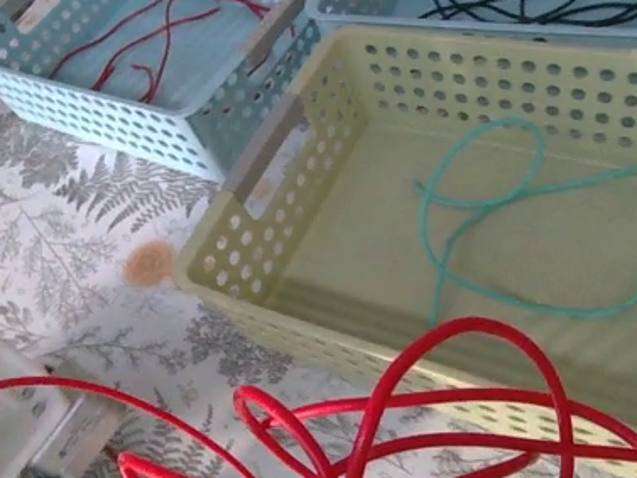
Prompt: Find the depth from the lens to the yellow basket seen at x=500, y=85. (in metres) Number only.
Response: 0.411

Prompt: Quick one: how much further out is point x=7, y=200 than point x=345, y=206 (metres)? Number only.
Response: 0.117

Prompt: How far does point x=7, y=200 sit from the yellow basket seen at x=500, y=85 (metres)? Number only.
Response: 0.416

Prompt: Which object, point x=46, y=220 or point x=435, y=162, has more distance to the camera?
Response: point x=46, y=220

